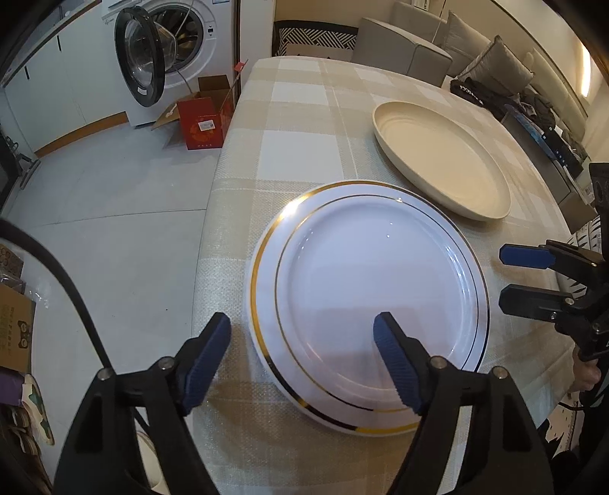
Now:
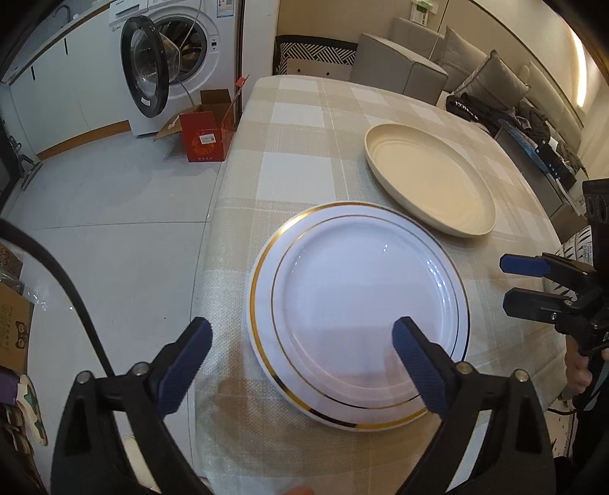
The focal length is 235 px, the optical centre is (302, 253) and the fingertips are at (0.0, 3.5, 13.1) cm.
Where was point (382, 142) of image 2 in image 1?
[390, 120]
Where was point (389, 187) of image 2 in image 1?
[401, 165]
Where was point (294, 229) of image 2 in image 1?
[298, 211]
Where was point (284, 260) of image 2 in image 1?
[289, 245]
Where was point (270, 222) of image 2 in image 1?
[272, 203]
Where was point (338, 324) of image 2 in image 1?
[348, 315]
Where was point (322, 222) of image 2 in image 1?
[329, 202]
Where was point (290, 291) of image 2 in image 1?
[296, 278]
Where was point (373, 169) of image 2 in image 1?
[383, 146]
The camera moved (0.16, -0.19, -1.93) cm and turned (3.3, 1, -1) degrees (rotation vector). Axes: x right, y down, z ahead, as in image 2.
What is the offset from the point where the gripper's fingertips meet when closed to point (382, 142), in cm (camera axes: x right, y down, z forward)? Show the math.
Same point in image 1: (390, 120)
Lens distortion: too large to triangulate
Depth by eye ≈ 27.5 cm
Right of the camera ≈ 10.7 cm
Down from the camera ≈ -14.8 cm
From the fingertips = (right, down, depth) - fingertips = (10.7, -14.8, 27.5) - (0.0, 3.5, 13.1) = (10.7, -18.3, 14.4) cm
Between the fingers? no
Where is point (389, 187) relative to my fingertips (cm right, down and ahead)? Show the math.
Same point in image 1: (401, 165)
Lens distortion: too large to triangulate
Depth by eye ≈ 20.9 cm
Right of the camera ≈ 8.4 cm
Down from the camera ≈ -6.3 cm
From the fingertips = (right, down, depth) - fingertips = (8.4, -6.3, 20.9) - (0.0, 3.5, 13.1) = (8.4, -9.8, 7.8) cm
Between the fingers? no
